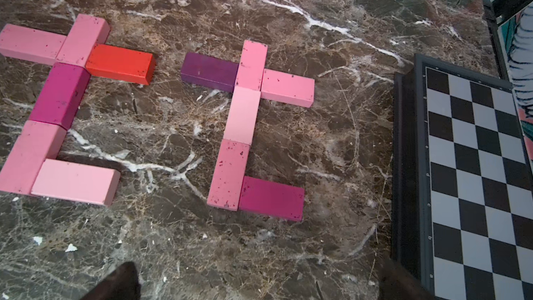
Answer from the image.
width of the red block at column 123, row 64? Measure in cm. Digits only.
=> 3.2
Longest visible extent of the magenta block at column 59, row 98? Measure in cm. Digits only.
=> 5.9
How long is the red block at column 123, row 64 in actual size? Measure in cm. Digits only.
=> 6.5
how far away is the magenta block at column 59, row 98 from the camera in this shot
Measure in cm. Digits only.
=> 22.9
